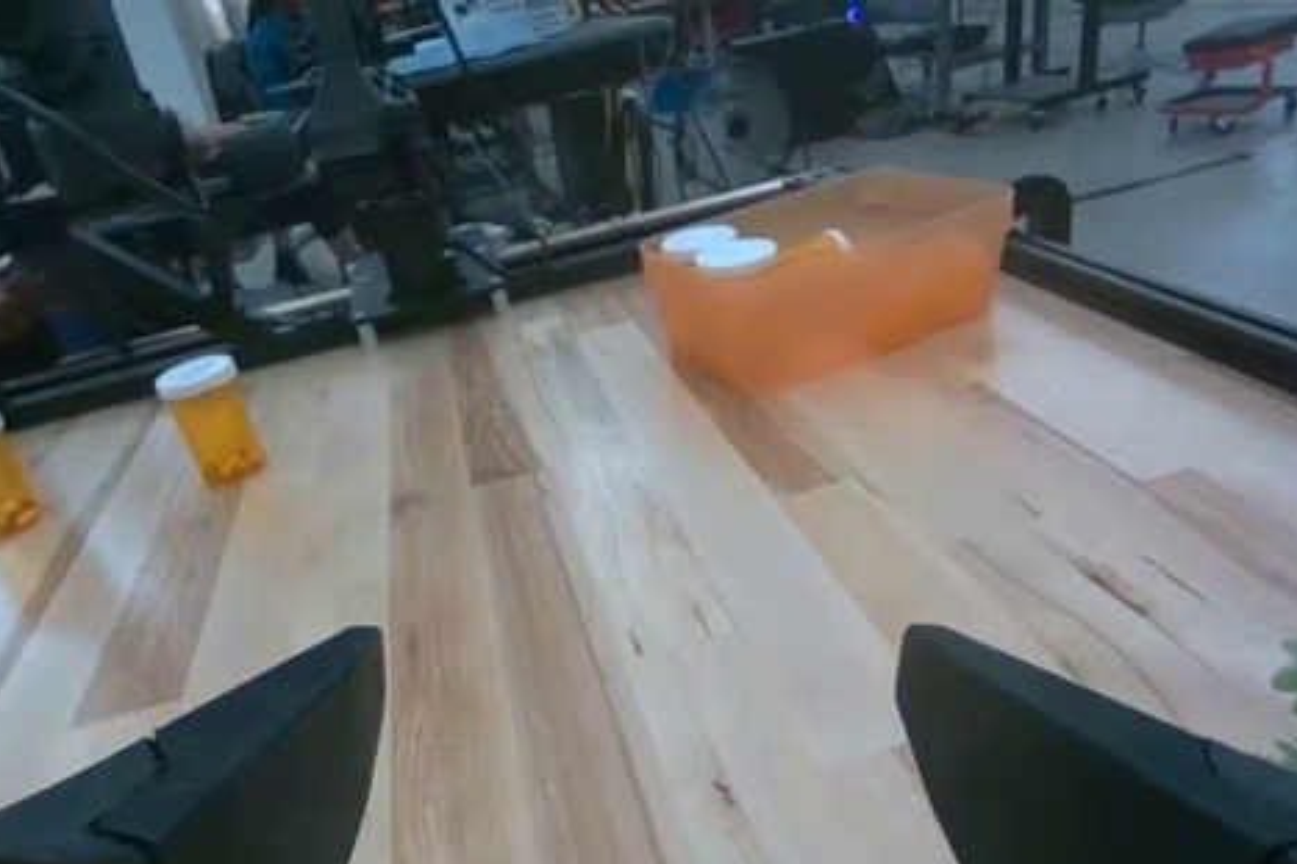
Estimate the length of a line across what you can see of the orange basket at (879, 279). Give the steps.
Physical size ~ 19.9 cm
Edge pixels: (667, 330), (1010, 218)
Apparent size = sqrt((1010 - 667)**2 + (330 - 218)**2) = 361 px
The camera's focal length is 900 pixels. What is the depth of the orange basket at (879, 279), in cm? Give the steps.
Depth = focal length * physical size / apparent size = 900 * 19.9 / 361 = 49.6 cm
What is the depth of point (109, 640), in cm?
41.4
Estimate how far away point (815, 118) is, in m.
4.885
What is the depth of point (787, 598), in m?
0.341
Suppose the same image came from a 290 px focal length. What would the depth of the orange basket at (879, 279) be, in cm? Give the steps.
Depth = focal length * physical size / apparent size = 290 * 19.9 / 361 = 16.0 cm
